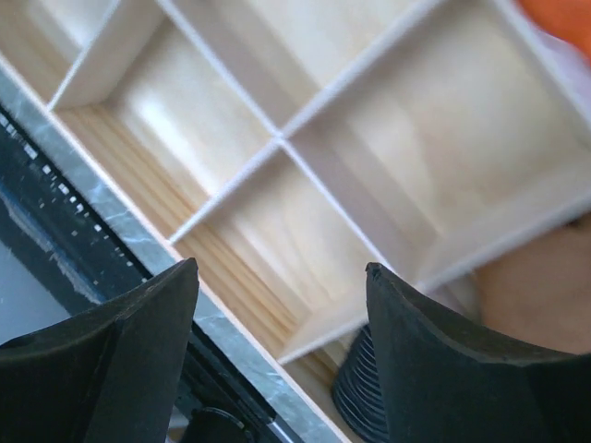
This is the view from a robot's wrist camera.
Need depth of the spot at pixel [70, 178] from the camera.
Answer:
33.2 cm.
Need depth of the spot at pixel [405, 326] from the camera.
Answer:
9.2 cm.
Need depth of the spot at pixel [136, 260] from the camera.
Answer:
34.6 cm.
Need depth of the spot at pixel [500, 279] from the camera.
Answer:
21.0 cm.
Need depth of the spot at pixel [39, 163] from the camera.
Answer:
33.7 cm.
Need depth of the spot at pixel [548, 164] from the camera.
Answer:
21.2 cm.
